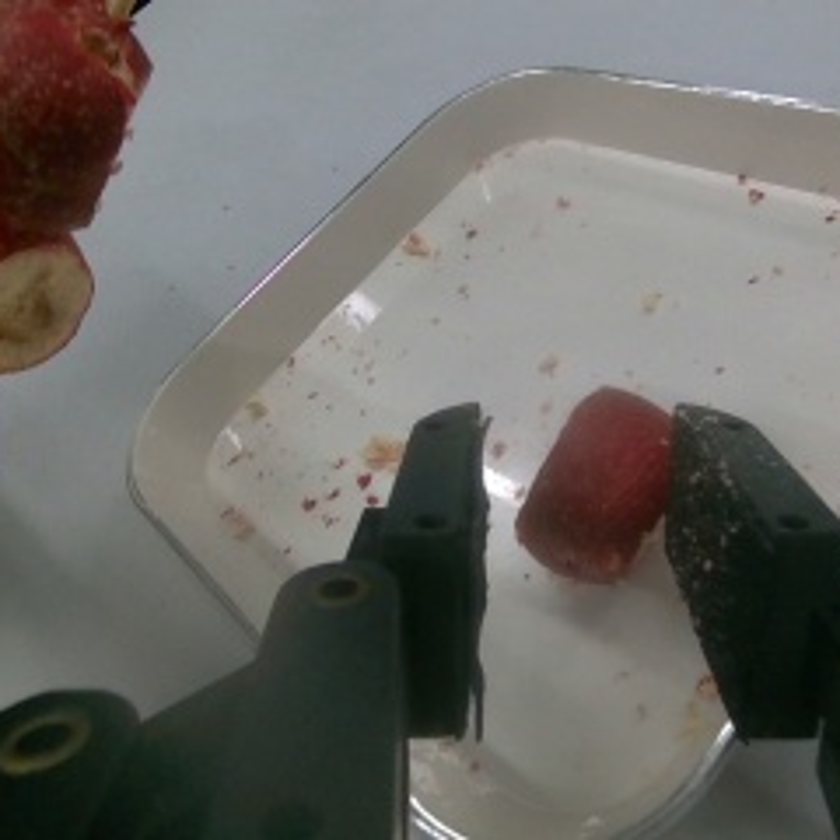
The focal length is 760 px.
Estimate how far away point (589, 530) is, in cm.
9.8
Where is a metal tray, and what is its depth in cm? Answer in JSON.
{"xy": [740, 253], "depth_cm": 16.2}
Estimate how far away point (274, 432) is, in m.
0.183
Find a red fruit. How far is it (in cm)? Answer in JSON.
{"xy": [600, 484], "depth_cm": 9.7}
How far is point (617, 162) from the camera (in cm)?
19.4
